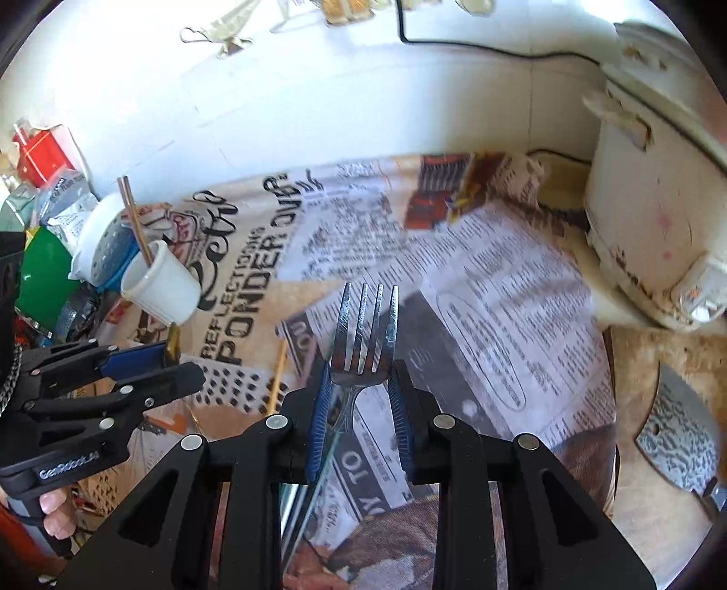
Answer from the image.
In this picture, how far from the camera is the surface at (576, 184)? Depth: 260 millimeters.
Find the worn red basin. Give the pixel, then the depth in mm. I'd need a view that shows the worn red basin, and this one doesn't.
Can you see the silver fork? Yes.
